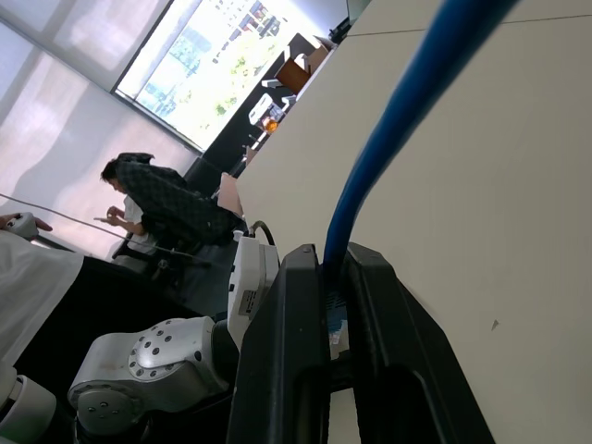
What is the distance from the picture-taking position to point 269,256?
0.245 metres

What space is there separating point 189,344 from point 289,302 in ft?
0.772

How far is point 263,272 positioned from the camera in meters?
0.230

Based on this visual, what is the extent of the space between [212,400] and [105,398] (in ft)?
0.276

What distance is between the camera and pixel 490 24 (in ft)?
0.147

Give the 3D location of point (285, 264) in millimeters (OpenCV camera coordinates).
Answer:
(-1, 9, 81)

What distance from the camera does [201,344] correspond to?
0.273m

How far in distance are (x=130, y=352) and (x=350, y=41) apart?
0.737m

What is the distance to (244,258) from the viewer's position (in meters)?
0.233

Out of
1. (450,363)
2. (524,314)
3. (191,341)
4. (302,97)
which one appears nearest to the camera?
(450,363)

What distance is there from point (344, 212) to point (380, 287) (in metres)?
0.016

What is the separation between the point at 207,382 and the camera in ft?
0.929

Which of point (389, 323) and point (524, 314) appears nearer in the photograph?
point (389, 323)

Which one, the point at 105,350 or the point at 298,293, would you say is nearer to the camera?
the point at 298,293

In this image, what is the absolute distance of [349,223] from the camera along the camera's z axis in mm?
77

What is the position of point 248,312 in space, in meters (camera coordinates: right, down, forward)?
(-0.027, 0.057, 0.232)

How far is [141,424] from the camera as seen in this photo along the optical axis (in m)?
0.293
